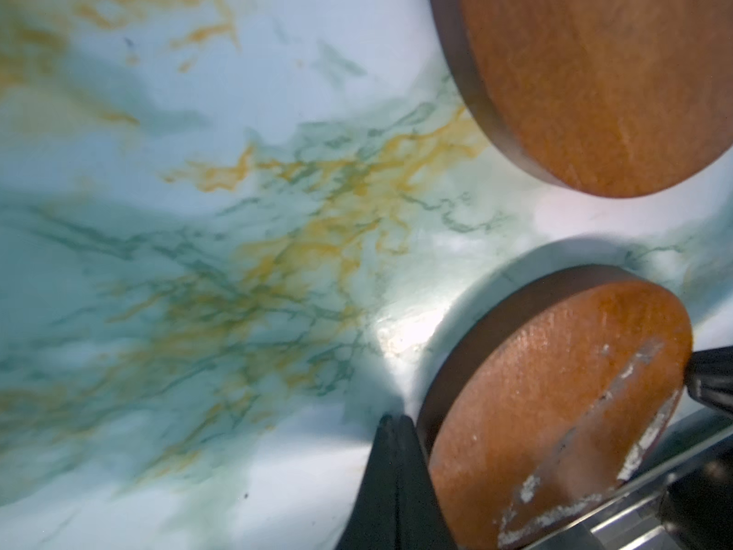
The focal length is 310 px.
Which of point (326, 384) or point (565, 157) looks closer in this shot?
point (565, 157)

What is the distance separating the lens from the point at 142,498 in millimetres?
89

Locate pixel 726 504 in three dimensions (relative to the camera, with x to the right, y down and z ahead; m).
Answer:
(0.180, 0.108, 0.145)

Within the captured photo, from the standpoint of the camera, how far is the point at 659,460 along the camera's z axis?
144 millimetres

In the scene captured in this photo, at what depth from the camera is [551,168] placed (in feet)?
0.212

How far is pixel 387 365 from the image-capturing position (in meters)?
0.090

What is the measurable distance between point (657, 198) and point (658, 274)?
2.9 cm

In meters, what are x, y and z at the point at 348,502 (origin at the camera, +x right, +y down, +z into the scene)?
(-0.005, 0.070, 0.108)

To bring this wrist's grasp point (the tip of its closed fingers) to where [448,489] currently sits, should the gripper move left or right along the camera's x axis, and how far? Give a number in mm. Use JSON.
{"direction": "right", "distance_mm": 18}

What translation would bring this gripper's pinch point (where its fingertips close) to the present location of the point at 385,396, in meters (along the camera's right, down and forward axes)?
(-0.002, -0.011, -0.002)

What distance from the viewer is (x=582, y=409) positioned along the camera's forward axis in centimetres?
9.9

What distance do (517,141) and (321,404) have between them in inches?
3.15

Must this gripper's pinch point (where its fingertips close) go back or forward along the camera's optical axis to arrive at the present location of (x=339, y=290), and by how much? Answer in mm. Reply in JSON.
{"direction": "back", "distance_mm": 19}

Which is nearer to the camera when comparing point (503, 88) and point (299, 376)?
point (503, 88)

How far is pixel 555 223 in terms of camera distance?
0.084 meters

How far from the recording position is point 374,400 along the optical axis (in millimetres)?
94

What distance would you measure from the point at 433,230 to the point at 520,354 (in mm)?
41

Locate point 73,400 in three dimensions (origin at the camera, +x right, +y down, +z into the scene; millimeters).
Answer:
(-63, 25, 75)

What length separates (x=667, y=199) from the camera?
0.296 ft

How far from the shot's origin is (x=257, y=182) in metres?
0.065

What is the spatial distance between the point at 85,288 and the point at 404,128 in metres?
0.071

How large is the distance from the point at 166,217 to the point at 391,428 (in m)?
0.072

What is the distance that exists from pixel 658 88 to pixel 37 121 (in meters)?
0.123

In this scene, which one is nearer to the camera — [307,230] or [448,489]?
[307,230]

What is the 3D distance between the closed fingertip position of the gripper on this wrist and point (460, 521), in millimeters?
40
